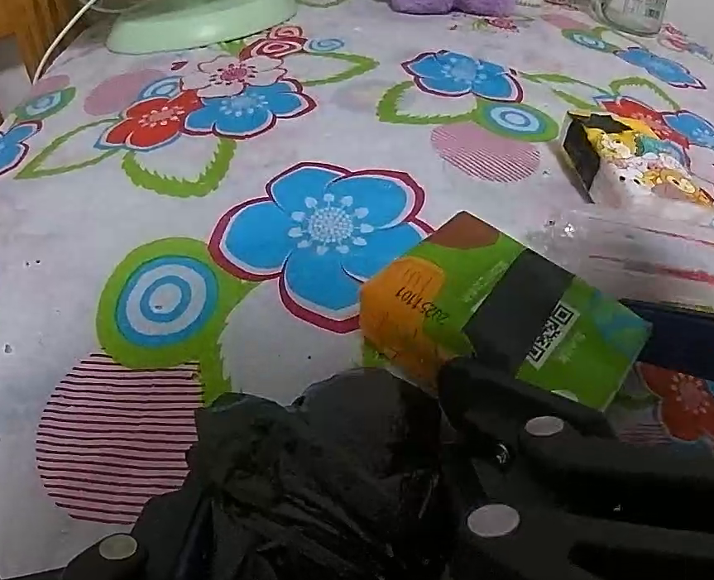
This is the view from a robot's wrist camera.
Question: What's nearer the camera in this picture, the crumpled black plastic bag near (309, 538) or the flowered cloth near (126, 206)? Answer in a sentence.
Answer: I'd say the crumpled black plastic bag.

Question: The surface at (241, 329) is it farther from camera than the surface at (625, 333)?
Answer: Yes

Question: What is the direct line distance between the crumpled black plastic bag near (309, 538) and the flowered cloth near (126, 206)? Roughly is fine. Answer in a sentence.
Answer: The distance is about 18 cm.

Question: What depth does the camera see the surface at (11, 148) at? Roughly is fine. Tell me briefly.
Answer: About 25 cm from the camera.

Question: What is the distance between the camera and the surface at (690, 337)? Roughly is fine. Tell me briefly.
Answer: About 12 cm from the camera.

